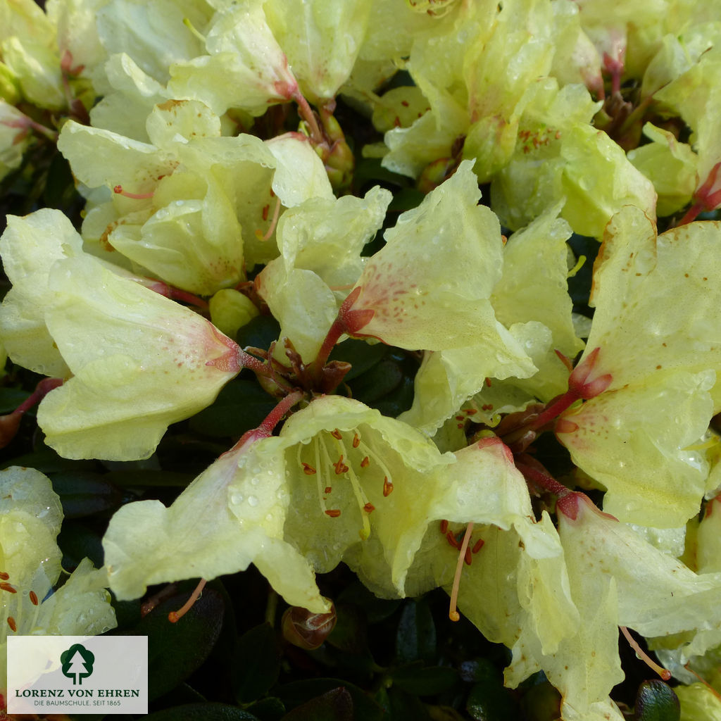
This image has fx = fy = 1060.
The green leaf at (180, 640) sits 13.9 cm from the camera.
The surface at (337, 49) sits 15.6 cm from the camera.
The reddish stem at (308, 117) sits 15.8 cm from the camera.
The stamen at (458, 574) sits 13.0 cm from the camera.
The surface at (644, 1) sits 17.1 cm from the camera.
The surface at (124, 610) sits 14.1 cm from the camera.
